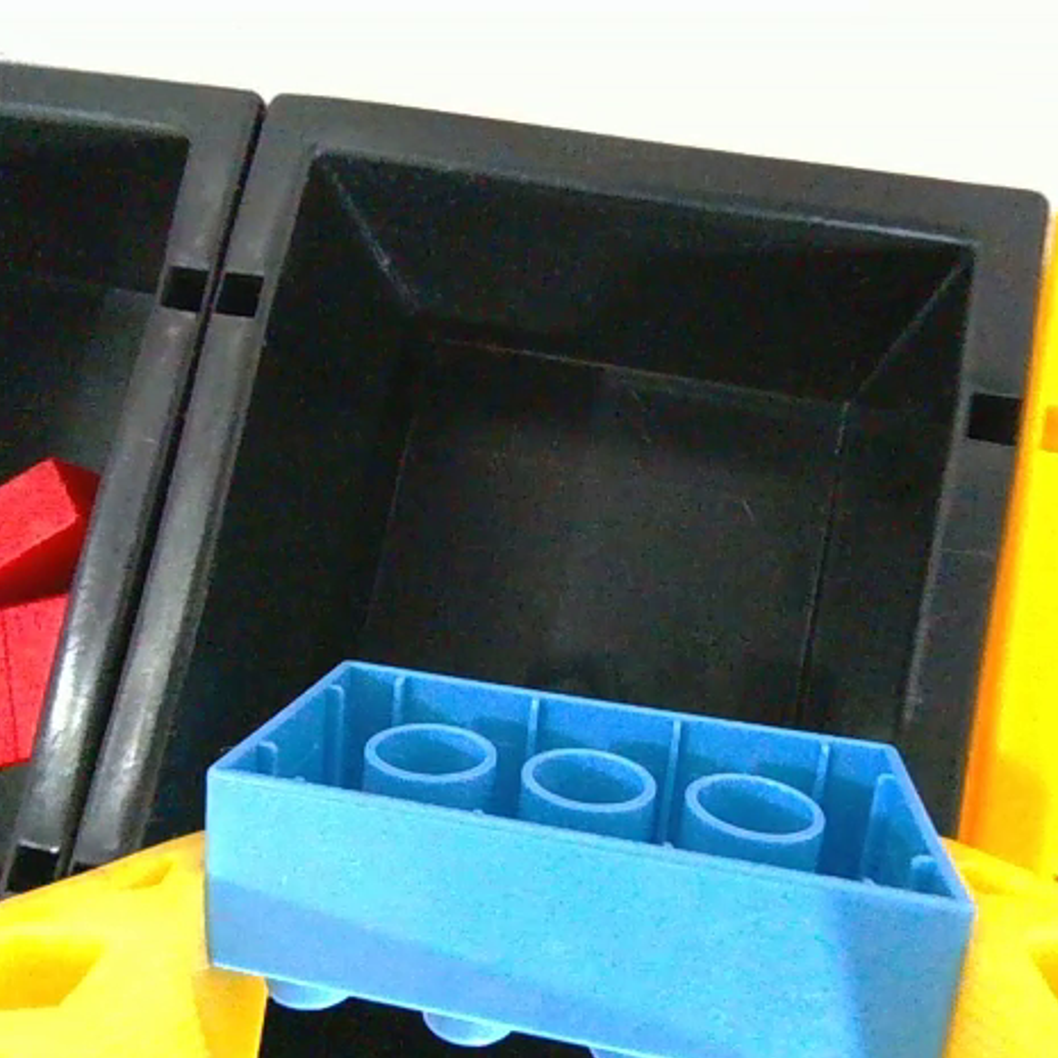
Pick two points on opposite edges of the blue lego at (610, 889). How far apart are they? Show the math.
True span ≈ 6.1 cm
Edges: (207, 827), (967, 944)
Span in the image = sqrt((967 - 207)^2 + (944 - 827)^2) = 769 px
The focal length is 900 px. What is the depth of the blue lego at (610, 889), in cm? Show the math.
Distance = focal length * true span / span in the image = 900 * 6.1 / 769 = 7.1 cm
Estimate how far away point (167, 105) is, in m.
0.143
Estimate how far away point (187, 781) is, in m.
0.136
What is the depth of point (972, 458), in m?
0.124
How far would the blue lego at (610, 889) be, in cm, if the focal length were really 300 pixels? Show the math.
Distance = focal length * true span / span in the image = 300 * 6.1 / 769 = 2.4 cm
